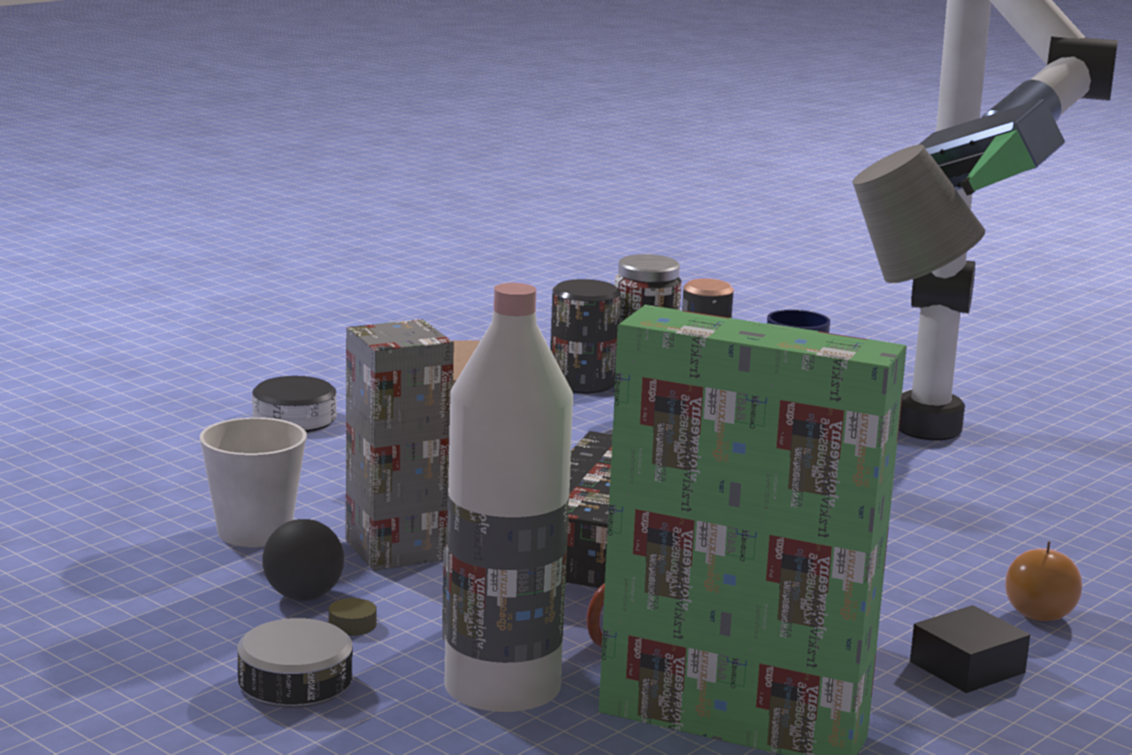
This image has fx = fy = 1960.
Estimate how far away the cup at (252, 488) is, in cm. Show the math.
True size ≈ 12.0 cm
Edges: (252, 417), (252, 546)
Apparent size = 546 − 417 = 129 px
Distance = focal length × true size / apparent size = 1960 × 12.0 / 129 = 182.3 cm
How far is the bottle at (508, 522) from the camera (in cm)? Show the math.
True size ≈ 31.7 cm
Edges: (504, 711), (514, 283)
Apparent size = √((514 − 504)² + (711 − 283)²) = 428 px
Distance = focal length × true size / apparent size = 1960 × 31.7 / 428 = 145.2 cm
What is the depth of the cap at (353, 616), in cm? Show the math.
True size ≈ 3.8 cm
Edges: (328, 616), (376, 616)
Apparent size = 376 − 328 = 48 px
Distance = focal length × true size / apparent size = 1960 × 3.8 / 48 = 155.2 cm
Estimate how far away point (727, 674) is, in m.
1.393
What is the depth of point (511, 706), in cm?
143.9
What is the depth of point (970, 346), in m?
2.333
